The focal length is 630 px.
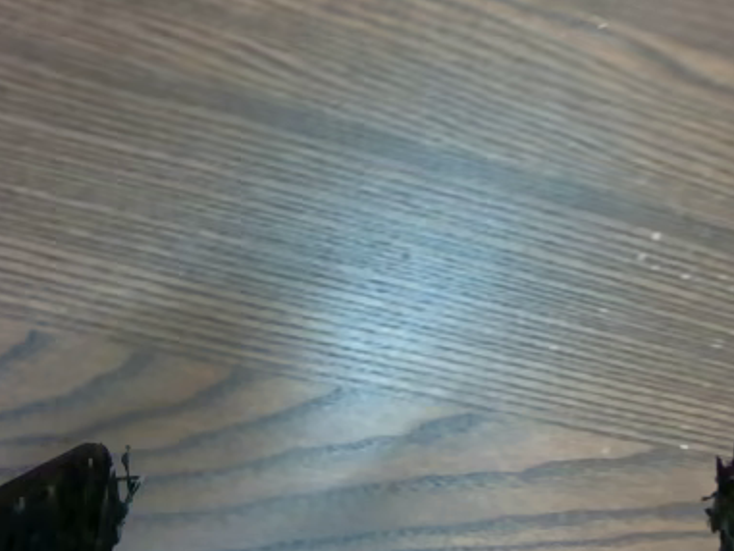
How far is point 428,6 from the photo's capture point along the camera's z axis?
0.766ft

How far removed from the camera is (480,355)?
0.22 metres

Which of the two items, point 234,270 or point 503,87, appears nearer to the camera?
point 234,270

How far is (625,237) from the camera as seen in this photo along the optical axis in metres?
0.23

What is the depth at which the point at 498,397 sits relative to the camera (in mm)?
219

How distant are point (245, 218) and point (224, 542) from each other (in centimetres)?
10.3

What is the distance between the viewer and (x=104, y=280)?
0.678ft

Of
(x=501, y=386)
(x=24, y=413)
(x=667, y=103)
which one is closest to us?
(x=24, y=413)

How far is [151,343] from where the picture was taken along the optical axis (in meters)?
0.21

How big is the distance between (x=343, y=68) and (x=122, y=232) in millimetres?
94

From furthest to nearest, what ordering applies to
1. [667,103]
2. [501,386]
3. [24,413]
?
[667,103]
[501,386]
[24,413]

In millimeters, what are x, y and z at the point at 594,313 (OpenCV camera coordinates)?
(85, 14, 227)

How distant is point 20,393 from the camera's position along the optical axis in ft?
0.65

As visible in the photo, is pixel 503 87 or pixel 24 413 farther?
pixel 503 87

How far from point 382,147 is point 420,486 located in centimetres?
11.8

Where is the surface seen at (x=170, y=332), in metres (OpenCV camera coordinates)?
(-0.062, 0.018, 0.207)

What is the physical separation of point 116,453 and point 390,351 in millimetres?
91

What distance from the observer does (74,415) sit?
0.658 feet

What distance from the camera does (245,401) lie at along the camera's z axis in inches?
8.18

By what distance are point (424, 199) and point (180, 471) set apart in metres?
0.12

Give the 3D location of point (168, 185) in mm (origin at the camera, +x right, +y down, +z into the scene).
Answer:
(-65, -30, 213)

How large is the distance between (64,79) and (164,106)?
0.03 m
